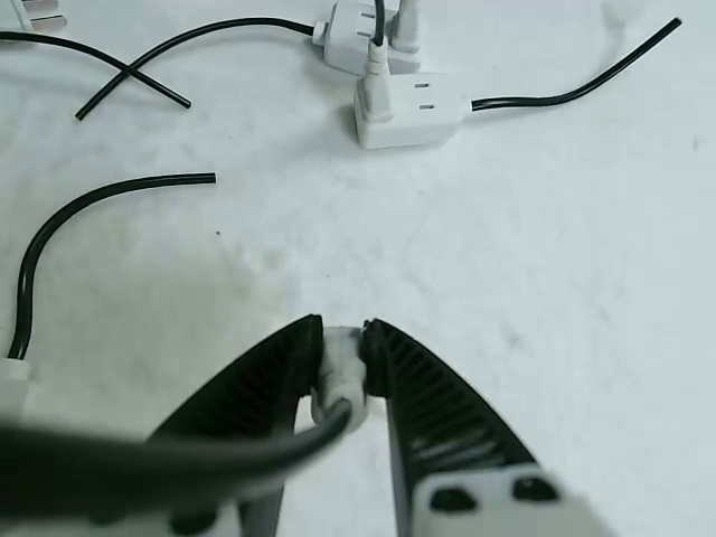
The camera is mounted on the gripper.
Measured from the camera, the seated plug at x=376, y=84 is 8.5 in away.
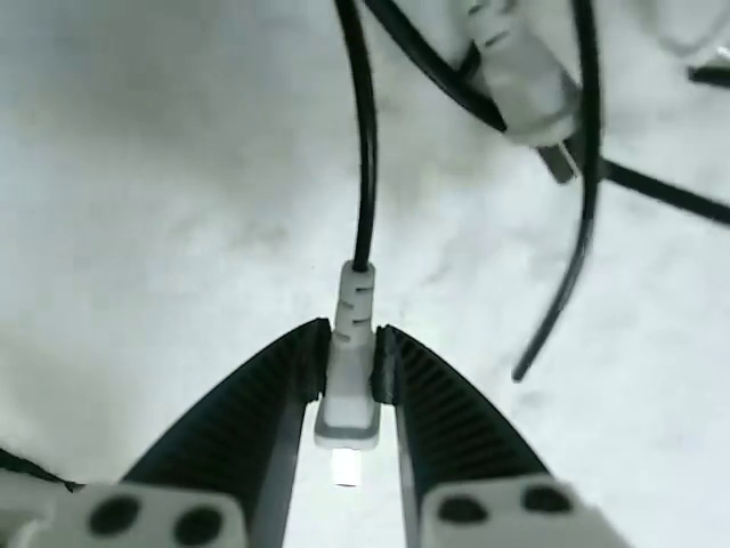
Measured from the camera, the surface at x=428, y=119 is 5.3 in away.
